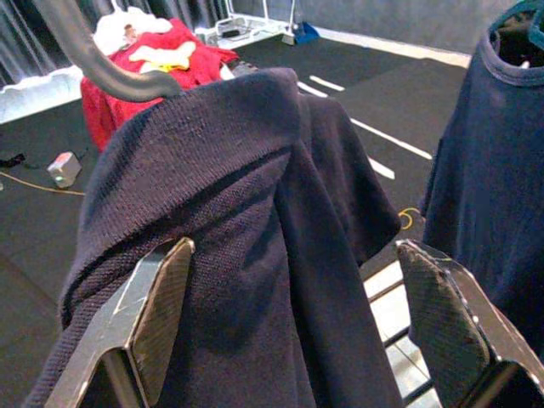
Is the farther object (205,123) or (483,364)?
(205,123)

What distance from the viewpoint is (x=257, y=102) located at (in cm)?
13.5

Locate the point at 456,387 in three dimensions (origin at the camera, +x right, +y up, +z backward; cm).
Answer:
(3.9, -4.0, -7.5)

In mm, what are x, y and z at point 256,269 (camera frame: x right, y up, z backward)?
(-6, -24, -127)

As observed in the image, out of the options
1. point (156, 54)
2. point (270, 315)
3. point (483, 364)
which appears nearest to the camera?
point (483, 364)

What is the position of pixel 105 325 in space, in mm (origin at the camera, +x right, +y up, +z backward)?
(-34, -25, -71)

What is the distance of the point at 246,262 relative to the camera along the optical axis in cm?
12.0

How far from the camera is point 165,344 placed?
8.3cm

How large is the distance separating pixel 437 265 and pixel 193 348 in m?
0.077

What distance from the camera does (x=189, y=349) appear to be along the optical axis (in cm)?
11.0

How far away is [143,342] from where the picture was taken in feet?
0.234

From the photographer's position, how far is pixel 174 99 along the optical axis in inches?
4.38

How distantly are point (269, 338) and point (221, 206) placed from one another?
5.9cm

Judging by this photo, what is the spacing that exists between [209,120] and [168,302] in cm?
6.1

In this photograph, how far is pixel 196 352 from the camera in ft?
0.365

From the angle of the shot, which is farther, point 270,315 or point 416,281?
point 270,315

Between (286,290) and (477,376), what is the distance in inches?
3.85

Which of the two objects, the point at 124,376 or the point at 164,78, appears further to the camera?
the point at 164,78

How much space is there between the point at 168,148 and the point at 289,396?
11.9 centimetres

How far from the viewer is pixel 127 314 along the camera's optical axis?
0.239 ft

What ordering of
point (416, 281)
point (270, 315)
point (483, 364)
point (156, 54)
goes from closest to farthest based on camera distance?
1. point (483, 364)
2. point (416, 281)
3. point (270, 315)
4. point (156, 54)

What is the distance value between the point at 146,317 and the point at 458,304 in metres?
0.068

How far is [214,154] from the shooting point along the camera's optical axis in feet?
0.387
